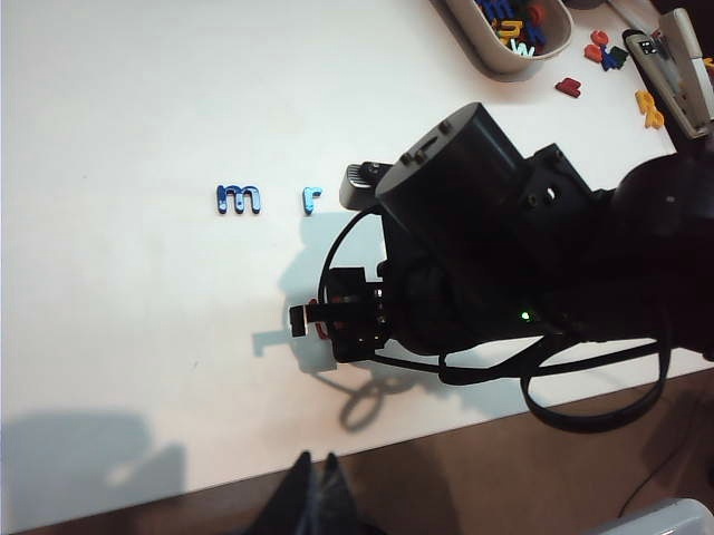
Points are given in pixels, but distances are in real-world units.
distance from the spot at pixel 627,446 to the spot at pixel 581,396: 105.4 cm
depth reading for the spot at pixel 450,282: 26.4 cm
measured depth of the spot at pixel 627,446: 133.0 cm
direct distance the spot at pixel 363,466–the spot at pixel 488,383: 75.1 cm
